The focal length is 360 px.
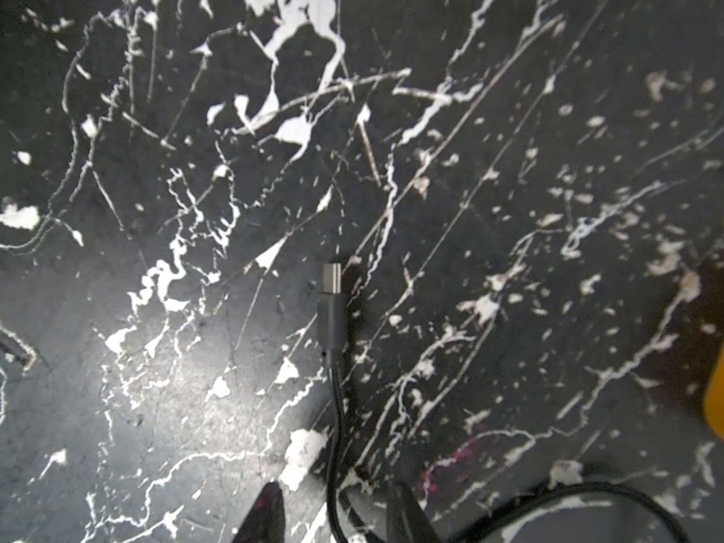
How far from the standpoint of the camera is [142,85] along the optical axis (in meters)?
0.10

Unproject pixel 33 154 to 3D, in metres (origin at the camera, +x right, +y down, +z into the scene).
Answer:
(-0.100, -0.033, 0.106)

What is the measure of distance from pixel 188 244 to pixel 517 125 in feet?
0.31

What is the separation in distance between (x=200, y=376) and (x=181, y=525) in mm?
48

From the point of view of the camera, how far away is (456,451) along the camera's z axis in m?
0.10

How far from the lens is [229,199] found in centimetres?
10.4

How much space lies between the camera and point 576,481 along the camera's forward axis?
0.10 metres

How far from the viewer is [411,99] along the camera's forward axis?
0.10m

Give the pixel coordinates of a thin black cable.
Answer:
(337,414)

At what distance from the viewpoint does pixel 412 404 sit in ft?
0.34

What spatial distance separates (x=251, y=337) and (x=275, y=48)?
0.248ft

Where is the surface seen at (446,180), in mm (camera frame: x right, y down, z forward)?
(22, -22, 101)

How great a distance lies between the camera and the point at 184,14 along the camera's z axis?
102 mm

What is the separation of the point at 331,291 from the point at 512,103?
0.07 meters

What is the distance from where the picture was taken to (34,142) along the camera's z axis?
106 mm
